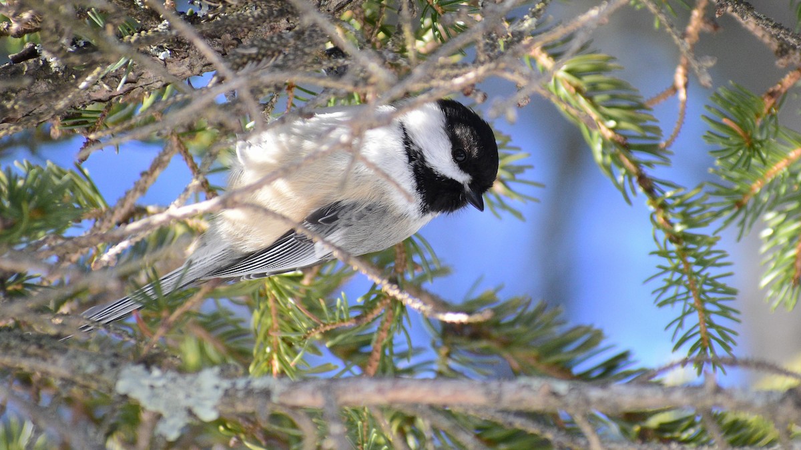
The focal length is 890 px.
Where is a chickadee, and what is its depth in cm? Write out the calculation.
Location: (336, 193)
Edge pixels: (83, 315), (490, 129)
Size in pixels = sqrt((490 - 83)**2 + (315 - 129)**2) = 447 px
Real size ~ 12.3 cm
Depth = focal length * real size / size in pixels = 890 * 12.3 / 447 = 24.5 cm
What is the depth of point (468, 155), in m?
0.240
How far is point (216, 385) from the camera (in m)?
0.164
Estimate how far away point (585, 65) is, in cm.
22.1
